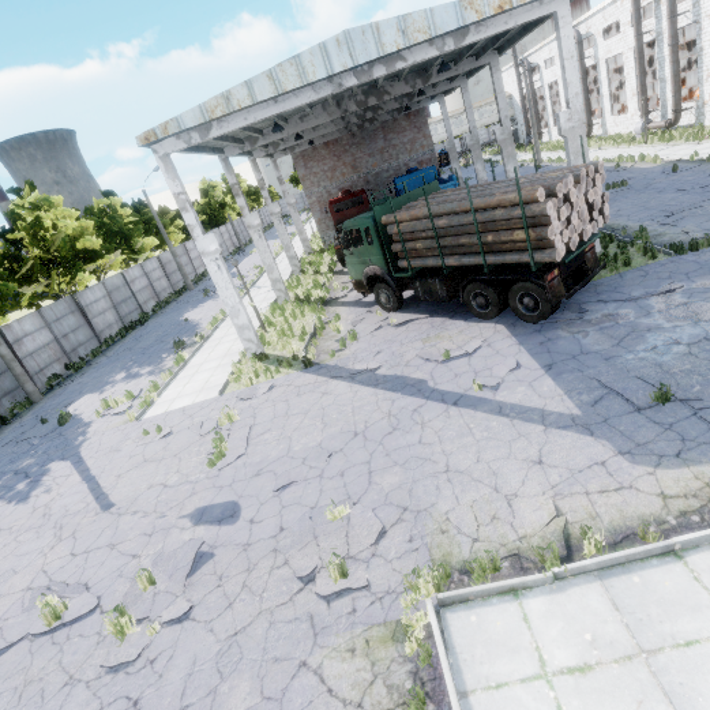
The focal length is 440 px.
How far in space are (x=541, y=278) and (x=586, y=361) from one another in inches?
108

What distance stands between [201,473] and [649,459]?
365 inches

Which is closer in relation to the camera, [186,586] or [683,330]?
[186,586]

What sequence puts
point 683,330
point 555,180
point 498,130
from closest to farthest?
point 683,330 < point 555,180 < point 498,130

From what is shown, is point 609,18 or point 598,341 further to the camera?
point 609,18

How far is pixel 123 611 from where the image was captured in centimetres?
721

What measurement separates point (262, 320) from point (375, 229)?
730 cm

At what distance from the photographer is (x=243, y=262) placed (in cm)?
4556

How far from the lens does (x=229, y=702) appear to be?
18.7 feet

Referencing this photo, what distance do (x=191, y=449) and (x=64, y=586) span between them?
4.02 metres

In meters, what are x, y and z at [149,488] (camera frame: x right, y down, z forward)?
(-4.99, 3.22, 10.95)

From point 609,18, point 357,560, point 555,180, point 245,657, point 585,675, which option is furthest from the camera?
point 609,18

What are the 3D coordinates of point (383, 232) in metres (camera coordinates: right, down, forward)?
(0.97, -4.12, 14.31)

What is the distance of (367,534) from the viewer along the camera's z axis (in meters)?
7.26

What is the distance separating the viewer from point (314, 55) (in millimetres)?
12460

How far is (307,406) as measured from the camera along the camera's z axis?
1201cm

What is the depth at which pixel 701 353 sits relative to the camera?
8438 millimetres

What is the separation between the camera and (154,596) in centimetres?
772

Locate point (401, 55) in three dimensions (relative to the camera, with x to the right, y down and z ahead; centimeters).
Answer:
(142, -912, 1276)

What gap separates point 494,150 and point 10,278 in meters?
69.5

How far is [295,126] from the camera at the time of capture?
19.8 meters

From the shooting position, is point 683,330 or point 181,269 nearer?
point 683,330

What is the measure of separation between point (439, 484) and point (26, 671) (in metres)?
7.17
